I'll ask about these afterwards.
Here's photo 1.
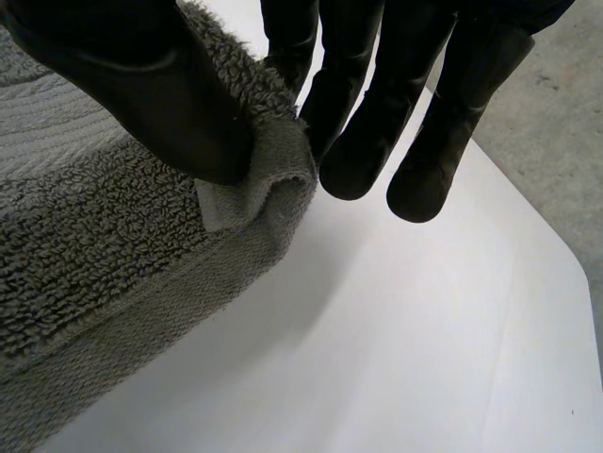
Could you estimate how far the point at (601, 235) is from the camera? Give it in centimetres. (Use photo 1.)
49.3 cm.

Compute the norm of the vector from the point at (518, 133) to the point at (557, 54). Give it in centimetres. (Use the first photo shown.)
10.0 cm.

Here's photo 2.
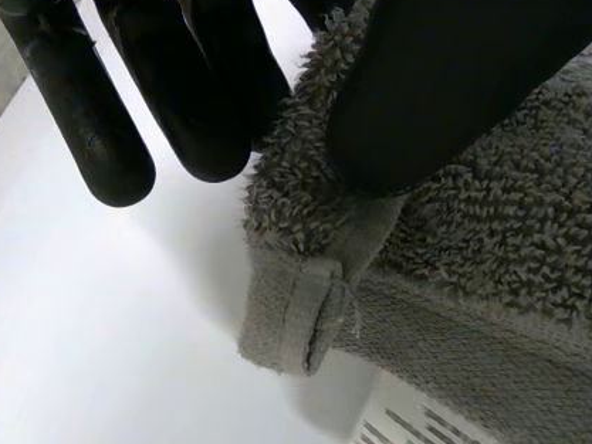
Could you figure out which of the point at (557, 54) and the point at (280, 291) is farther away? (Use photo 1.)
The point at (557, 54).

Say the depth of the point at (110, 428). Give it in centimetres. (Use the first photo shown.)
10.9 cm.

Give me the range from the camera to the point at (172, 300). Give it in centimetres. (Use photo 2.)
21.9 cm.

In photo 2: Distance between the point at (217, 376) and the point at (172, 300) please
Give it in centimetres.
4.5 cm.

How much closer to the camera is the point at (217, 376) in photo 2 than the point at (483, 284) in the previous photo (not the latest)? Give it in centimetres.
11.4 cm.

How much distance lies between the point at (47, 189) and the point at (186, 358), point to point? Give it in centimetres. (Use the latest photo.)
20.2 cm.

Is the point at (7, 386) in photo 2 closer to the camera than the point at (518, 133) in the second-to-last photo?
Yes.

